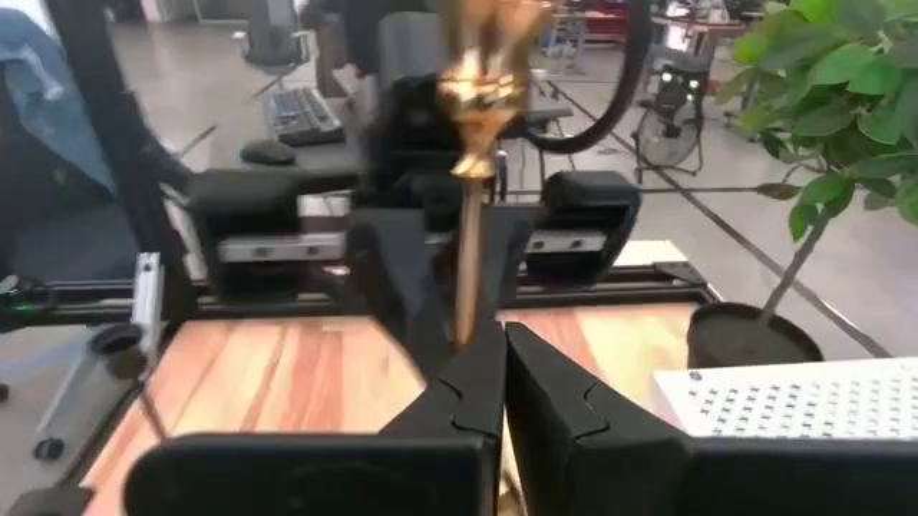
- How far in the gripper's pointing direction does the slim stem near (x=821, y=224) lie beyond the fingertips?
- 248 mm
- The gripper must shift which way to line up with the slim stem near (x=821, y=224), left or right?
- right
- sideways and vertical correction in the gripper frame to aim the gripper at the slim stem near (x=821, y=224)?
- right 266 mm, down 43 mm
